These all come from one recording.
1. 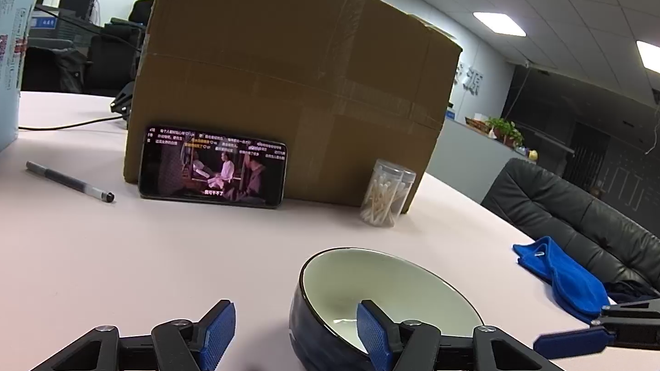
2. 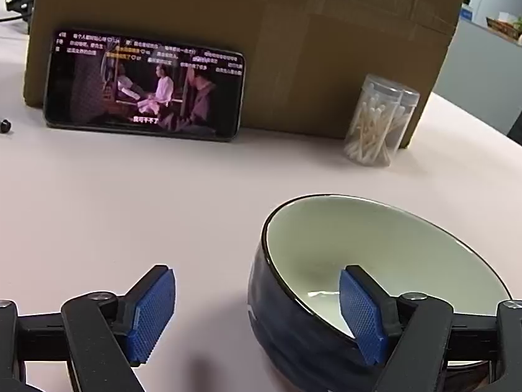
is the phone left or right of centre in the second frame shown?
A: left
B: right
A

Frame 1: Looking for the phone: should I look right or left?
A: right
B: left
B

